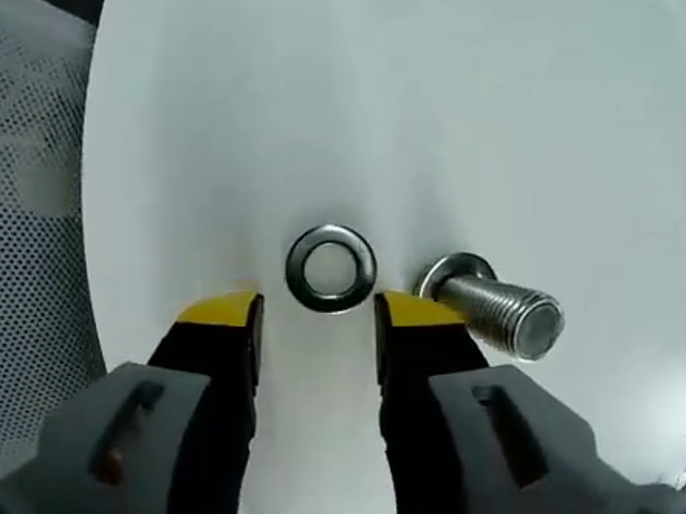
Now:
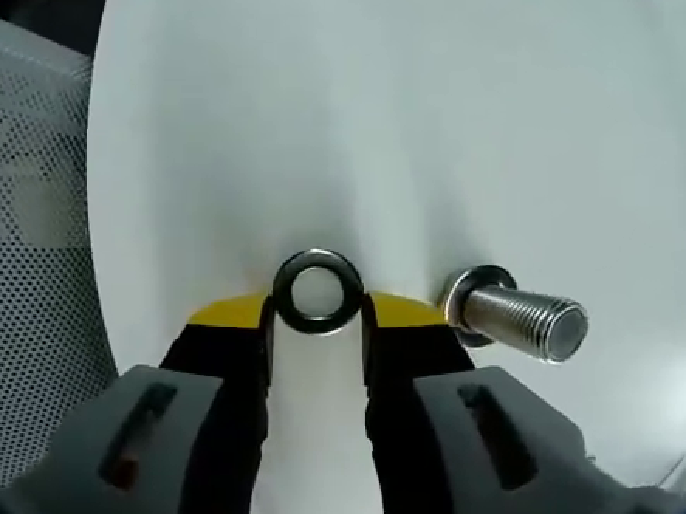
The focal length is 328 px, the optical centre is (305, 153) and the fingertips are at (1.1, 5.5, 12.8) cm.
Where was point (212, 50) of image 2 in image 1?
[215, 24]
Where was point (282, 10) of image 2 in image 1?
out of view
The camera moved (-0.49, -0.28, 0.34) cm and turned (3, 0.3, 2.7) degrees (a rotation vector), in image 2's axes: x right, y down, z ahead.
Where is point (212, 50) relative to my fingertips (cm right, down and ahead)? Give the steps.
Match in image 1: (215, 24)
Lens distortion: small
Without the rotation = (215, 24) rotated by (-3, -0.3, -2.7) degrees = (209, 48)
Shift in x = 209 − 212 = -3 px, too small to triangulate
Depth ≈ 15.8 cm
Right of the camera ≈ -4.8 cm
Down from the camera ≈ -5.3 cm
Offset = (right, down, depth) − fingertips = (-4.8, -5.3, 15.8) − (1.1, 5.5, 12.8) = (-5.9, -10.8, 3.0) cm
Between the fingers? no
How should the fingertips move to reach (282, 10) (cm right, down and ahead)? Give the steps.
Match in image 1: out of view, so can't triangulate
Depth ≈ 16.3 cm
Right of the camera ≈ -1.2 cm
Down from the camera ≈ -7.7 cm
Offset = (right, down, depth) − fingertips = (-1.2, -7.7, 16.3) − (1.1, 5.5, 12.8) = (-2.3, -13.2, 3.5) cm
Between the fingers? no
